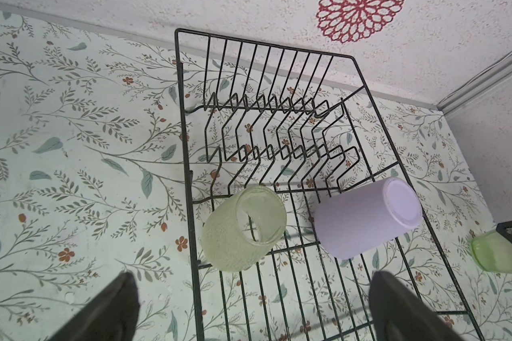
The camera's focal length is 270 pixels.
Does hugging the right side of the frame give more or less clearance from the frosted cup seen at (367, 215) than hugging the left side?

Less.

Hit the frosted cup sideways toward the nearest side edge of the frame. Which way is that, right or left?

Right.

